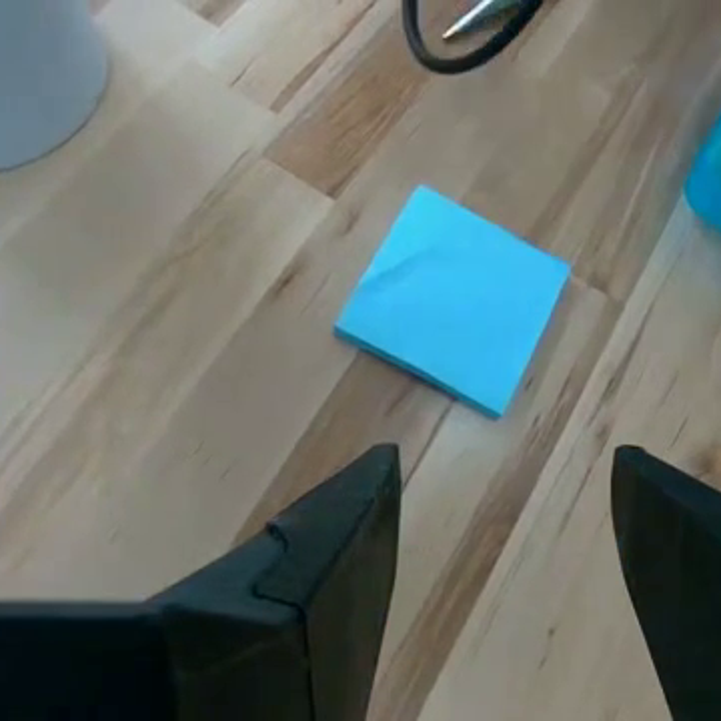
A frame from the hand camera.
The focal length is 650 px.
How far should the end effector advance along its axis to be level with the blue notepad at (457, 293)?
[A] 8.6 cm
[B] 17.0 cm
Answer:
[B]
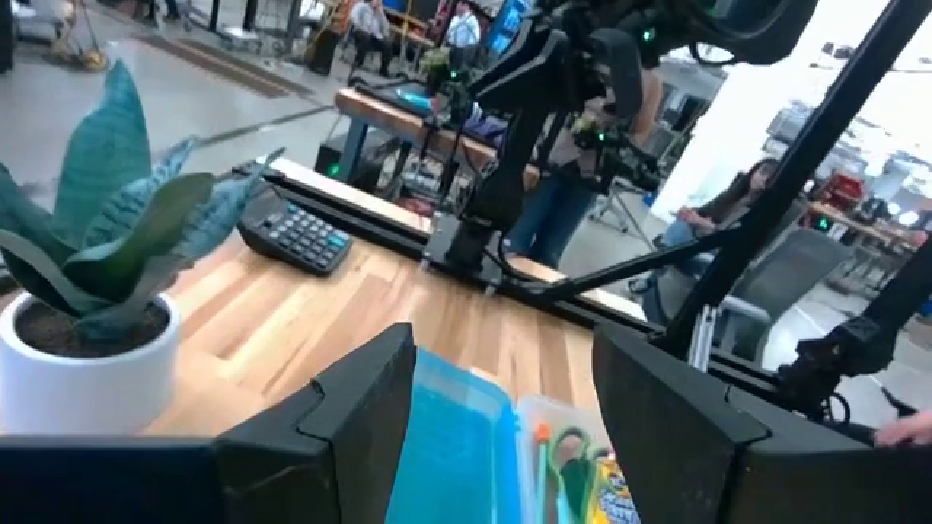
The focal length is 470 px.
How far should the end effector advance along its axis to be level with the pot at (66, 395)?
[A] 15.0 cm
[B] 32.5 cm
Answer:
[A]
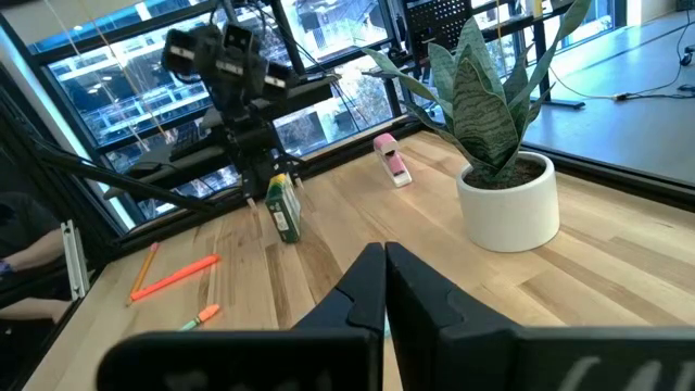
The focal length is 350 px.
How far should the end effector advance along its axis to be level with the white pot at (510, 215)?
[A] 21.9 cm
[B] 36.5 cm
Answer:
[A]
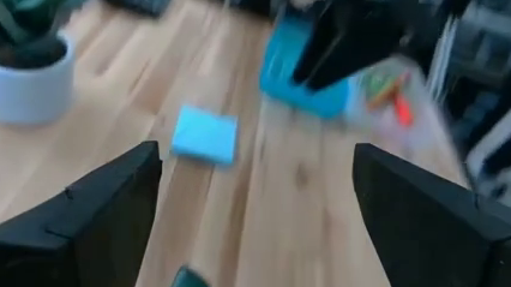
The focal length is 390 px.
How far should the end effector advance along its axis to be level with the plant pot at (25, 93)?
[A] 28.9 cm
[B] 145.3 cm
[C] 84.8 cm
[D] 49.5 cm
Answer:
[A]
